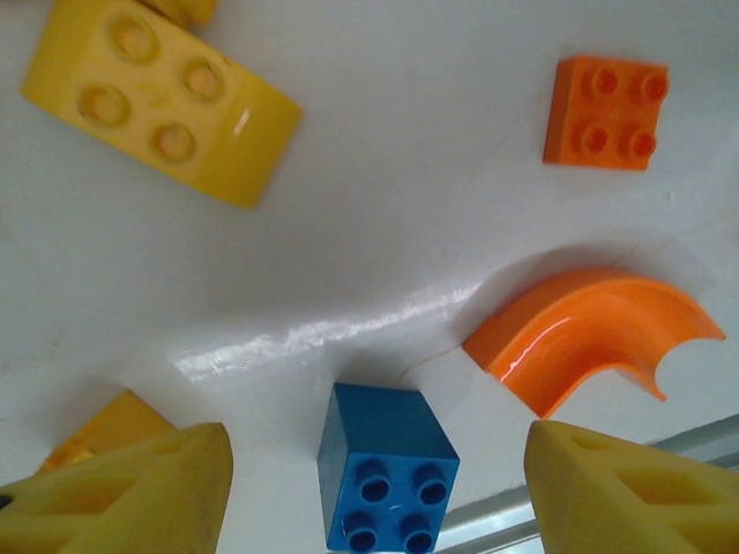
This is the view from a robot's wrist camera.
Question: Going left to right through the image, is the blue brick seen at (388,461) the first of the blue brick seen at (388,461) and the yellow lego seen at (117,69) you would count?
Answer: no

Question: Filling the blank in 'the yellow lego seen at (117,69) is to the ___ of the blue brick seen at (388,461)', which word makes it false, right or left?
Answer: right

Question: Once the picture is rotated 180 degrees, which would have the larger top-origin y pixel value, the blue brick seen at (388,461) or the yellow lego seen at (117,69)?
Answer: the yellow lego

